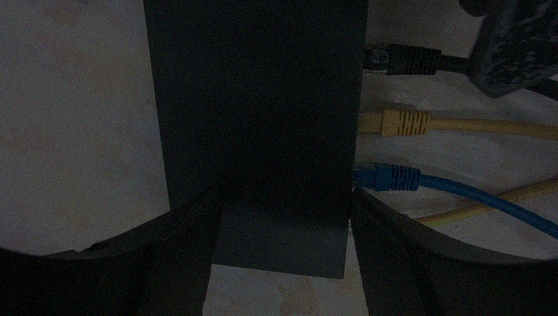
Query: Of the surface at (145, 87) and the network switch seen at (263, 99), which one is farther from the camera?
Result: the surface at (145, 87)
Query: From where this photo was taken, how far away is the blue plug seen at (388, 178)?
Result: 14.3 cm
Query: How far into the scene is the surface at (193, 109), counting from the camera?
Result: 13.9 cm
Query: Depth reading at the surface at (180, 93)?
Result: 13.7 cm
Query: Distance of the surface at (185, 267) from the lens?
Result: 9.8 cm
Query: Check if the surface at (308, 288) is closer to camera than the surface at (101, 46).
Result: no
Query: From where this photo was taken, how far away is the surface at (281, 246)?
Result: 15.5 cm
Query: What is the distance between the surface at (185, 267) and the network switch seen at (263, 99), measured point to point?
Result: 7.8 cm
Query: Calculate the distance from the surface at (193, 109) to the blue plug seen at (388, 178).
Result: 10.3 cm
